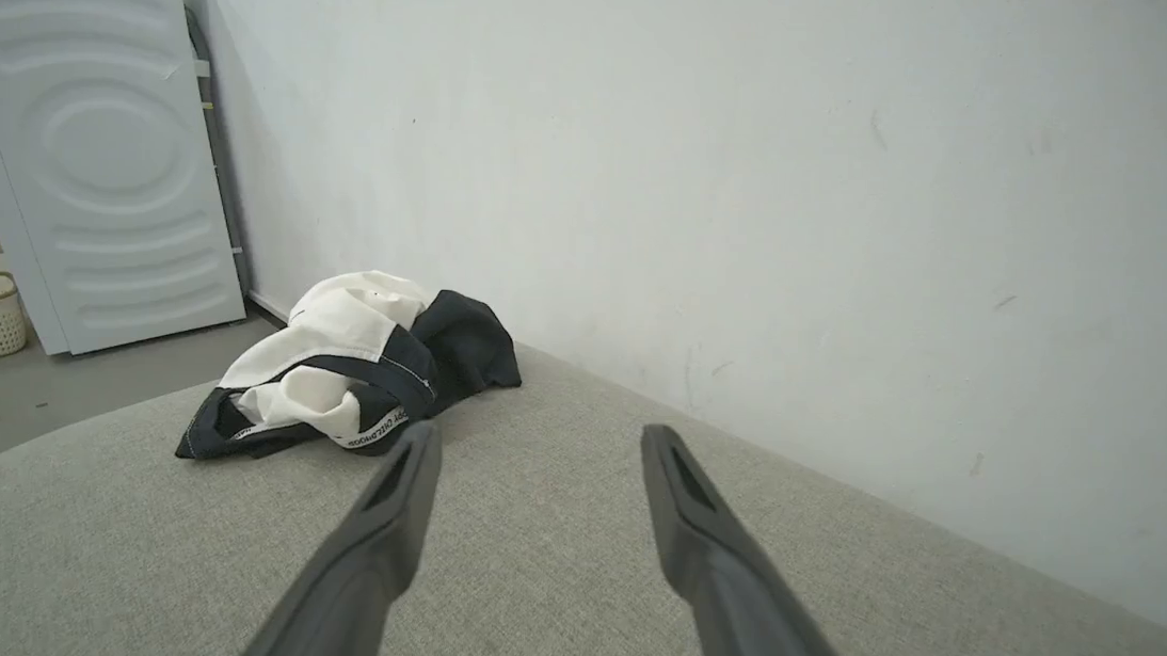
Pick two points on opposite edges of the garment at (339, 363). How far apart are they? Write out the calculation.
Actual size ~ 21.6 cm
Opposite edges: (230, 366), (515, 359)
Apparent size = sqrt((515 - 230)**2 + (366 - 359)**2) = 285 px
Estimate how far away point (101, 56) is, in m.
1.093
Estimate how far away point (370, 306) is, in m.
0.362
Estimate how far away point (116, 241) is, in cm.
123.8
